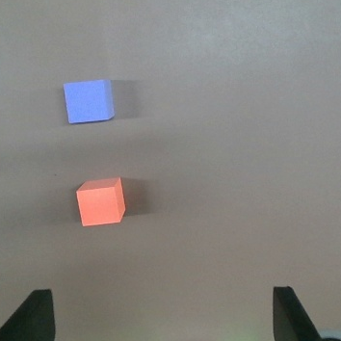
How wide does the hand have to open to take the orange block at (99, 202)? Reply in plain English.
Edge to edge, the orange block at (99, 202) spans 7 cm.
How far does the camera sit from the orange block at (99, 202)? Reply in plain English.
In camera coordinates, the orange block at (99, 202) has a depth of 59 cm.
